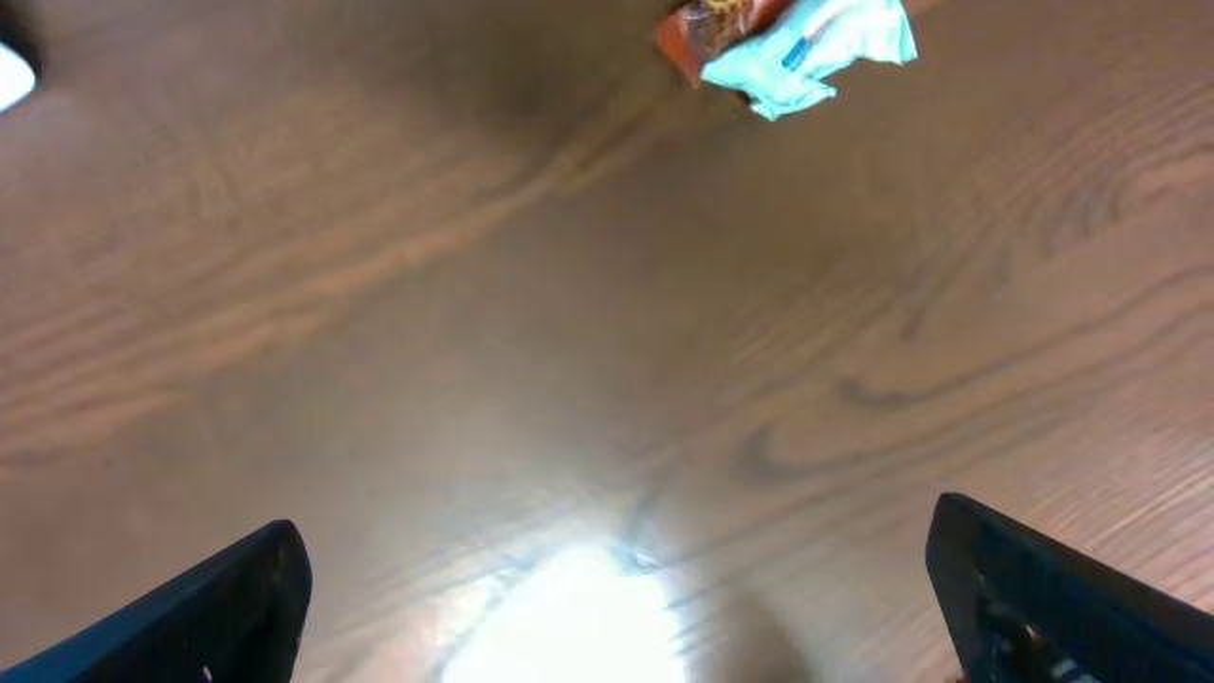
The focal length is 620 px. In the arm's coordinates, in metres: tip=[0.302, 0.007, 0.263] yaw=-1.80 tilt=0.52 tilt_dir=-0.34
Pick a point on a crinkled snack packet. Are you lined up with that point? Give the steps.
Crinkled snack packet: pixel (788, 44)
Spot straight below the gripper: (572, 435)
Gap right in the picture ≈ 0.116 m
Gap up in the picture ≈ 0.220 m
Picture right, in the arm's axes = (cos(yaw), sin(yaw)) = (cos(-1.80), sin(-1.80)) = (-0.227, -0.974)
Picture up, in the arm's axes = (-sin(yaw), cos(yaw)) = (0.974, -0.227)
Move = gap right · picture right + gap up · picture up = 0.116 · (-0.227, -0.974) + 0.220 · (0.974, -0.227) = (0.188, -0.163) m
New position = tip + move = (0.302, 0.007) + (0.188, -0.163) = (0.490, -0.156) m
Length of the move = √(0.188² + (-0.163)²) = 0.249 m
Lined up (within 0.02 m)? 0.249 ≥ 0.02, so no
